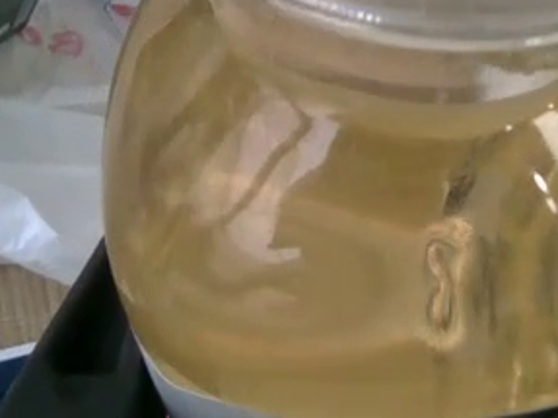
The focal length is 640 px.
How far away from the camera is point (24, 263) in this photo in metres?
0.203

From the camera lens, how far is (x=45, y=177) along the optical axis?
9.99 inches

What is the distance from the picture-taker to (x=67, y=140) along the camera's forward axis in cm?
27.5

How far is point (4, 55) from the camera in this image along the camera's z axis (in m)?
0.284

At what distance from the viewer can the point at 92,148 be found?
280 millimetres

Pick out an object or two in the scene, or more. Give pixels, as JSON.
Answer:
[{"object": "bottle", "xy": [393, 232]}]

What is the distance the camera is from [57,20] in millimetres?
311

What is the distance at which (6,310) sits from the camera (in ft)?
0.750

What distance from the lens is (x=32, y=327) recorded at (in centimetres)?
23.0
